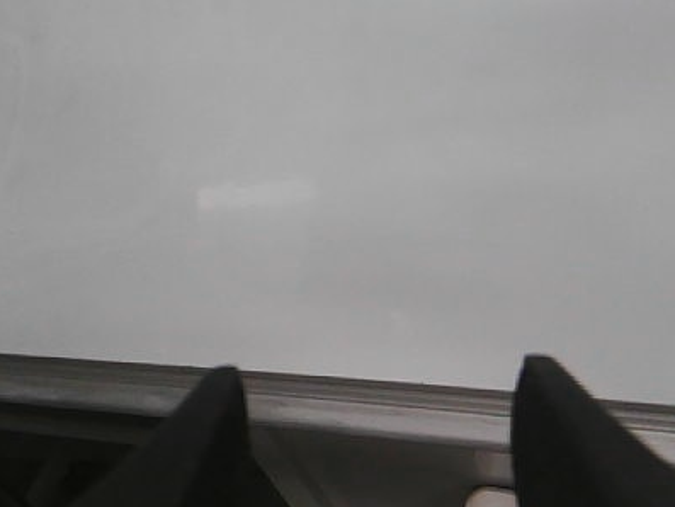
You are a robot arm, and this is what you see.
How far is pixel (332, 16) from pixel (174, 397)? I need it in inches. Somewhere around 6.4 inches.
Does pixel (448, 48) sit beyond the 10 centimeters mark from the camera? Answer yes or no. yes
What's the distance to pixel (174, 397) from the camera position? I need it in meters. It's roughly 0.339 meters from the lens.
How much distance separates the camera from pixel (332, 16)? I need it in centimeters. Looks like 28.2 centimeters.
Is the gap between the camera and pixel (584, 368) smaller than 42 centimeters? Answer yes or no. yes
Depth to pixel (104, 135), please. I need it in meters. That's 0.341 meters.
